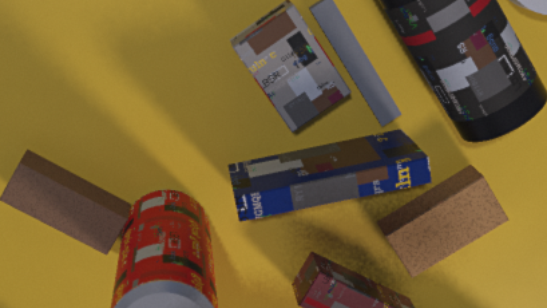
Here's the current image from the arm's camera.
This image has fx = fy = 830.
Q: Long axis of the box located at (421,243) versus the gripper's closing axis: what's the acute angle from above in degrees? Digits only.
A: 35
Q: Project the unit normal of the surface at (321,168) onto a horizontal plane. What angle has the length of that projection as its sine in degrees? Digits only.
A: 90
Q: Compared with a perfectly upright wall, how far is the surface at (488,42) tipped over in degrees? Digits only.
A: 74
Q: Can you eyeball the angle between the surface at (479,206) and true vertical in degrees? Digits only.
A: 90
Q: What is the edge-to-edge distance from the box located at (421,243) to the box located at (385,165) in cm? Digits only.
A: 3.0
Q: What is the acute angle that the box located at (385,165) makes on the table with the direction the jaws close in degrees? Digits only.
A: 13
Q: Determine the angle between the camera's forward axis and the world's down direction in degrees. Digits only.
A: 18
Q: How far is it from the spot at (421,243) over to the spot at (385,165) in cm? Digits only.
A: 7.7
